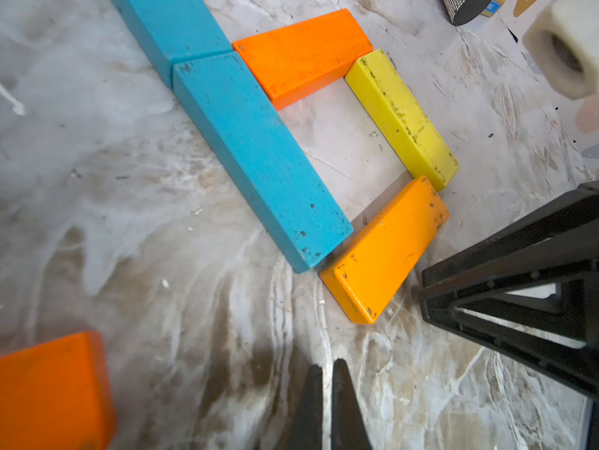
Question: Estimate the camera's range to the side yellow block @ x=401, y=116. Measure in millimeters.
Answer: 149 millimeters

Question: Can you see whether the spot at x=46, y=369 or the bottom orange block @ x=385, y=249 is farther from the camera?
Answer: the bottom orange block @ x=385, y=249

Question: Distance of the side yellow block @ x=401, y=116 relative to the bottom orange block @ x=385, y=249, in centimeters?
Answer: 8.2 centimeters

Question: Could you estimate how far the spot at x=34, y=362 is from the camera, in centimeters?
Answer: 6.4 centimeters

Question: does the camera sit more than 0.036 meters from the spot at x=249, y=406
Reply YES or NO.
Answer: YES

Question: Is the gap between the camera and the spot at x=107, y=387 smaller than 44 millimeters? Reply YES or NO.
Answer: NO

